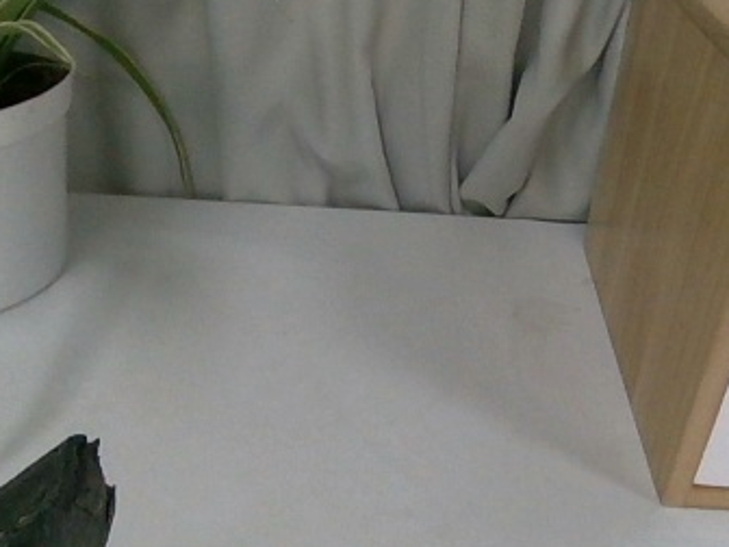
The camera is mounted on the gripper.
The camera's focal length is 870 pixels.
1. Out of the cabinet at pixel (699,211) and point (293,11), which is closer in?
cabinet at pixel (699,211)
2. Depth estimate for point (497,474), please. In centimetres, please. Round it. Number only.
43
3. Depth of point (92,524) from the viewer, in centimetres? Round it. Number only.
10
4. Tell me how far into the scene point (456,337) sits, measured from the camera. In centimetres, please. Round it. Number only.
53
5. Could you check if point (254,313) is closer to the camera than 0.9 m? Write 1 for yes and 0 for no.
1
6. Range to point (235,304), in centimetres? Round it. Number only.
55
